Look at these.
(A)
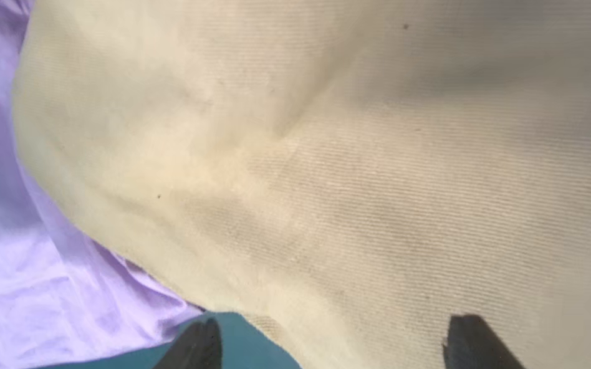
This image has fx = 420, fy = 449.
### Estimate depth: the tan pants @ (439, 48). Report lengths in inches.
It's about 5.1 inches away.

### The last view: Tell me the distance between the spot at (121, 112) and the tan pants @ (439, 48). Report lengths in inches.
That's roughly 4.9 inches.

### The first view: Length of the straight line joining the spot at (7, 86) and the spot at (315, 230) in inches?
That's roughly 7.7 inches.

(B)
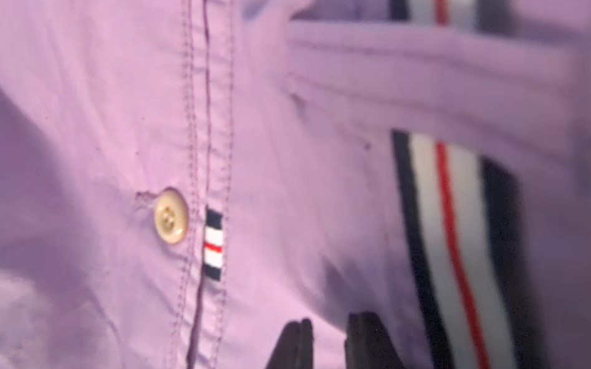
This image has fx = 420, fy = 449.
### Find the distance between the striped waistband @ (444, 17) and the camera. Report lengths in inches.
Depth: 2.9 inches.

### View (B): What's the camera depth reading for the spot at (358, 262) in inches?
Its depth is about 4.1 inches.

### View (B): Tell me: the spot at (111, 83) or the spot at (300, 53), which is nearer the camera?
The spot at (300, 53) sits closer.

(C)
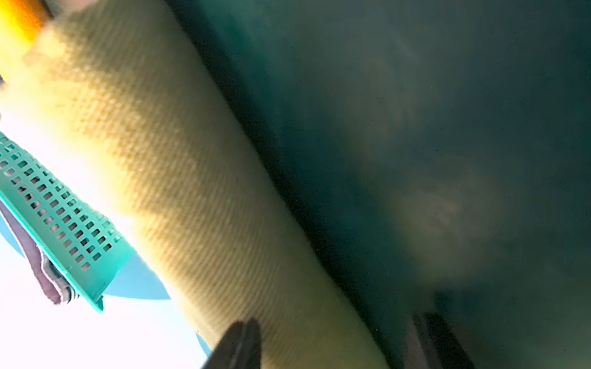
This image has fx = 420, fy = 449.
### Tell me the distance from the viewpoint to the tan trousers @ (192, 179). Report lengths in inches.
It's roughly 3.9 inches from the lens.

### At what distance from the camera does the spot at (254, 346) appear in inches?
Its depth is about 4.0 inches.

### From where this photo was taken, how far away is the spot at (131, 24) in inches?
Roughly 3.5 inches.

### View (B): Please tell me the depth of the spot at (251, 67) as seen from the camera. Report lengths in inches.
That's 4.1 inches.

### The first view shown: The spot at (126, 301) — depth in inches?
9.4 inches, roughly.

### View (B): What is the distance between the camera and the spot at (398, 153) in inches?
The spot at (398, 153) sits about 3.3 inches away.

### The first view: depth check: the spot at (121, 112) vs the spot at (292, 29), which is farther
The spot at (121, 112) sits farther back.

